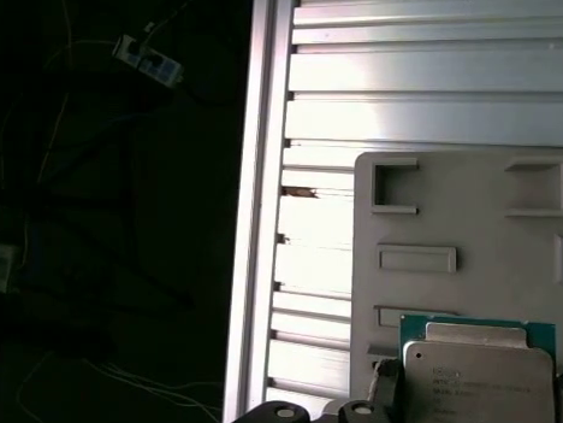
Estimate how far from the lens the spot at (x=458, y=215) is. roughly 33.7 cm
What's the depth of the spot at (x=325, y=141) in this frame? roughly 36.7 cm
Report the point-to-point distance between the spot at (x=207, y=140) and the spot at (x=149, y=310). roughly 48.2 cm
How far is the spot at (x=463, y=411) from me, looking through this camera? roughly 16.0 cm
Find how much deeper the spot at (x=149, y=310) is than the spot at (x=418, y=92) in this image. roughly 93.5 cm
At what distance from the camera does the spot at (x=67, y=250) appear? roughly 135.8 cm
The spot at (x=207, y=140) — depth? roughly 125.9 cm
